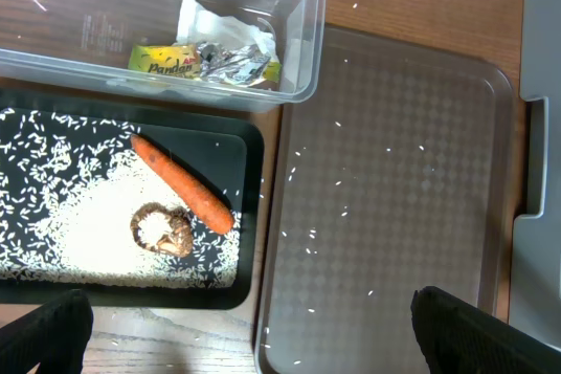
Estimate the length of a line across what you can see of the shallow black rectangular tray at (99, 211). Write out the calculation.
True size ~ 20.0 cm
Edges: (91, 302), (110, 102)
Size in the image = sqrt((110 - 91)**2 + (302 - 102)**2) = 201 px
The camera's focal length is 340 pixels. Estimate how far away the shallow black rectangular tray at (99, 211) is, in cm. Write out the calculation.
Depth = focal length * true size / size in the image = 340 * 20.0 / 201 = 33.8 cm
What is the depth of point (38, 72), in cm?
29.2
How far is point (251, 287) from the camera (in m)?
0.374
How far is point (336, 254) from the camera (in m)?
0.392
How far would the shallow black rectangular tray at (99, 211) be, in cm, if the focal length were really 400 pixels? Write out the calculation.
Depth = focal length * true size / size in the image = 400 * 20.0 / 201 = 39.8 cm
